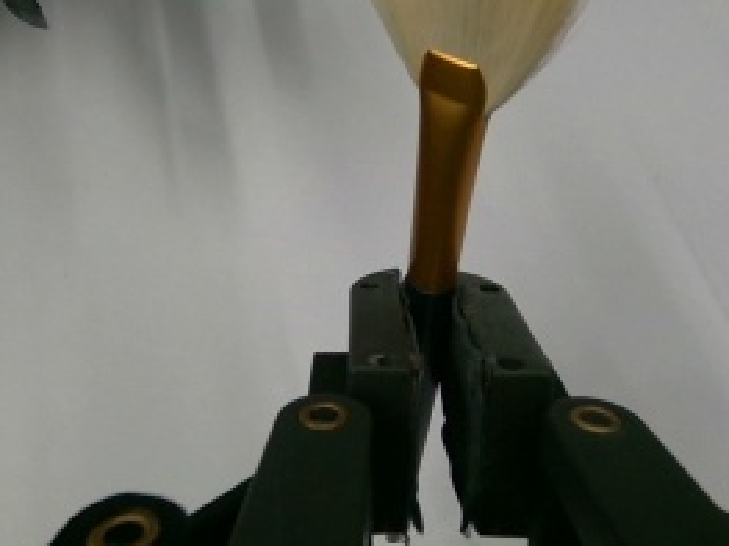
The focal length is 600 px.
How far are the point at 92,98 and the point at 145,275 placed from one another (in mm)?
108

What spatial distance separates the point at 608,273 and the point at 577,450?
18.2 centimetres

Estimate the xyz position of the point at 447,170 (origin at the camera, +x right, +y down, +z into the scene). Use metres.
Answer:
(0.012, -0.014, 0.085)

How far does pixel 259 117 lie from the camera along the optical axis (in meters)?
0.283

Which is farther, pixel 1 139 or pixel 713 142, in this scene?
pixel 1 139

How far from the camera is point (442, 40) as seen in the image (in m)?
0.078

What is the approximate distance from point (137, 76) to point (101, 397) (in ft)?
0.536

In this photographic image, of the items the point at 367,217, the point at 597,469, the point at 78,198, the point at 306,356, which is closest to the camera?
the point at 597,469

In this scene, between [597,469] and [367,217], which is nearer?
[597,469]

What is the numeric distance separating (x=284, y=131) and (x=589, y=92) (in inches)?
5.43

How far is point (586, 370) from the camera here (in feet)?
0.715

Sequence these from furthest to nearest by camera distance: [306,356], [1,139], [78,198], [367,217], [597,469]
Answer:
[1,139] → [78,198] → [367,217] → [306,356] → [597,469]

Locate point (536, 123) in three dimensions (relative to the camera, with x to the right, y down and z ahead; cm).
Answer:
(7.5, -6.6, 26.4)

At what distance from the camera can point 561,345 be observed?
223 mm

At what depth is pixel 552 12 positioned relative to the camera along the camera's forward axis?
0.250ft

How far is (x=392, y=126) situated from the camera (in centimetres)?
27.2

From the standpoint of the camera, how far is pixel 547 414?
0.073 m

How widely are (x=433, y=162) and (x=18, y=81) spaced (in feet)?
1.009

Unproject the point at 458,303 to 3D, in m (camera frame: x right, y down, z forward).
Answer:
(0.015, 0.005, 0.098)

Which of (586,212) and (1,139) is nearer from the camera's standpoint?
(586,212)

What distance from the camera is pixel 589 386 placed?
21.6cm

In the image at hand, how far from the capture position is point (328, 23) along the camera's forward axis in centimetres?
30.2

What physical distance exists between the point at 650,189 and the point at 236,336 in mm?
177
